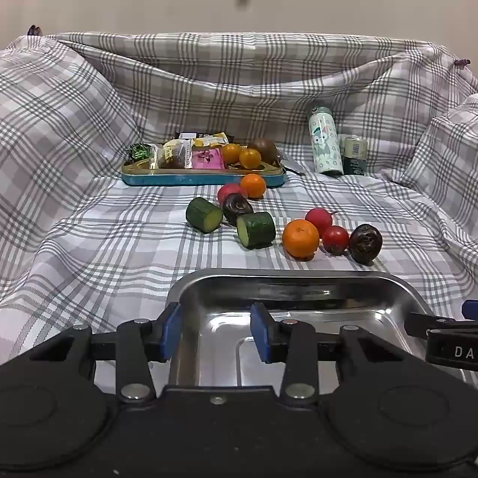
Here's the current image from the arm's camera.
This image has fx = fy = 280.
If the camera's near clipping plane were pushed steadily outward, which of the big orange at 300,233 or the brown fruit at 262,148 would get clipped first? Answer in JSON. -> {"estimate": "the big orange"}
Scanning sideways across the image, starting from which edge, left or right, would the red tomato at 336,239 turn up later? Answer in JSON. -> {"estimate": "left"}
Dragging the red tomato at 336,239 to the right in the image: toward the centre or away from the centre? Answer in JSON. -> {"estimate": "away from the centre"}
